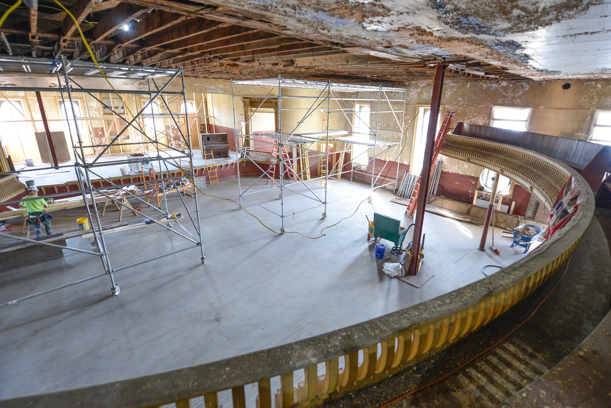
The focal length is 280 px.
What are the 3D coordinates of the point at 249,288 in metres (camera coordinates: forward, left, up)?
(6.17, 1.18, -1.80)

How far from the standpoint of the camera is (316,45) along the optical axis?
3941mm

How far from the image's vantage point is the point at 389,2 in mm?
1788

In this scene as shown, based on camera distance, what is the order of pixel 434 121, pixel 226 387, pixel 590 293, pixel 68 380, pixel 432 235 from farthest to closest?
pixel 432 235 > pixel 434 121 > pixel 68 380 > pixel 590 293 > pixel 226 387

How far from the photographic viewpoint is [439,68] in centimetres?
467

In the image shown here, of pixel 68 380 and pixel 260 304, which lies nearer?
pixel 68 380

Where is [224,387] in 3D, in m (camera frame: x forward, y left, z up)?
(1.34, 0.37, -0.83)

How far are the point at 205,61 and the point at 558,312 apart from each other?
7.43 metres

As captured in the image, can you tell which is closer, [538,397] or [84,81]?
[538,397]

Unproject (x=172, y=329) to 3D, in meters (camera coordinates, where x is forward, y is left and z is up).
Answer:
(5.10, 2.29, -2.16)

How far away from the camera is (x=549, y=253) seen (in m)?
2.21

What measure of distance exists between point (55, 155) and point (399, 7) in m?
16.0

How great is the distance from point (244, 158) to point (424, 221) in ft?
25.6

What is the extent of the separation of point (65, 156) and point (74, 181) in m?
4.30

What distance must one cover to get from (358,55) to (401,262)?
4.80 metres

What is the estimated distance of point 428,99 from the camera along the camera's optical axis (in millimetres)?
10394

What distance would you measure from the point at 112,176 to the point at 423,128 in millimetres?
12621

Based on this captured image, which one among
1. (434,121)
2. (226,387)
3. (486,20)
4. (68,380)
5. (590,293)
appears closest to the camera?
(226,387)

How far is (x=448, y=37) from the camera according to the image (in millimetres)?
2650

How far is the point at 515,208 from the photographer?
350 inches

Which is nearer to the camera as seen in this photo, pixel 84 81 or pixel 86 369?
pixel 86 369

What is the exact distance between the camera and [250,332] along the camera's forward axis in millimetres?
4986

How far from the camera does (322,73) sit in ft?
26.4
